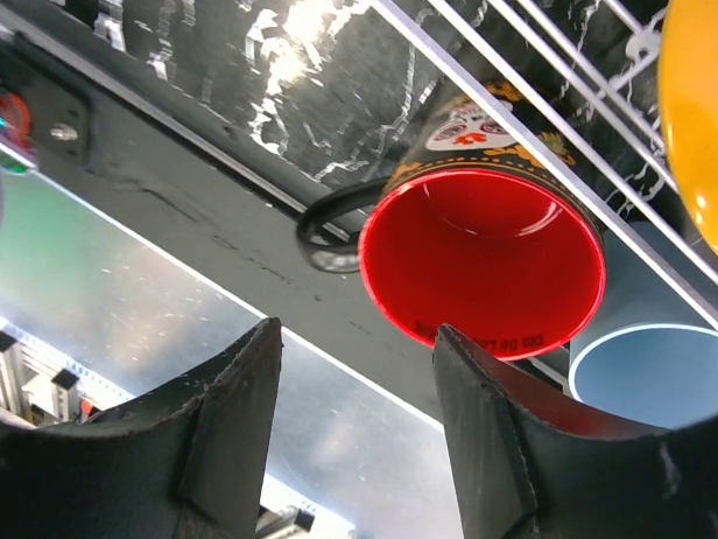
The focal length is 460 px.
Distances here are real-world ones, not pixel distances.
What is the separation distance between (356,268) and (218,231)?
19.9 cm

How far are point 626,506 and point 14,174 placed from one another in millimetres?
539

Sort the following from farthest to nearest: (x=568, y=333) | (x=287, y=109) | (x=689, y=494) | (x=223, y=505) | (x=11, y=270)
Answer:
(x=11, y=270)
(x=287, y=109)
(x=568, y=333)
(x=223, y=505)
(x=689, y=494)

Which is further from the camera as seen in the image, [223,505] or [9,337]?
[9,337]

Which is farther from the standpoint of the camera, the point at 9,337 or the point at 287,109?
the point at 9,337

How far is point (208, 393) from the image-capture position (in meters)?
0.086

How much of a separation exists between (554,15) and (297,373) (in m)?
0.387

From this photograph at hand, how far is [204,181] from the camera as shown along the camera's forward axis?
1.186 feet

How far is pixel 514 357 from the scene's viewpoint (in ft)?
0.713

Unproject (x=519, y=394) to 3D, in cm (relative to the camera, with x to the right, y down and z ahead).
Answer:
(3.0, 2.3, 8.5)

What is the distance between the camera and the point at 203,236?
0.397m

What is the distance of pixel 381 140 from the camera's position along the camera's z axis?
294 mm

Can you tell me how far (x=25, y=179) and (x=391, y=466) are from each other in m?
0.494

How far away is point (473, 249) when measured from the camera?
283mm

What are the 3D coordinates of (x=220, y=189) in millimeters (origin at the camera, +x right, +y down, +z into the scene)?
(-109, -63, 361)

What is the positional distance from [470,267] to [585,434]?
0.703ft

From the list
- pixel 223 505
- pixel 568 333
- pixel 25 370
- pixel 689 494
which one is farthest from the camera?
pixel 25 370

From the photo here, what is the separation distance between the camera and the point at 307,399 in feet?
1.681

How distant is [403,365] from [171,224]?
0.243 meters

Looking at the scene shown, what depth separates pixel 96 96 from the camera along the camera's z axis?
344mm

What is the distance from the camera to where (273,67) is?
0.287m

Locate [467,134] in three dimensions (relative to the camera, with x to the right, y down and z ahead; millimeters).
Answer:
(46, -57, 192)
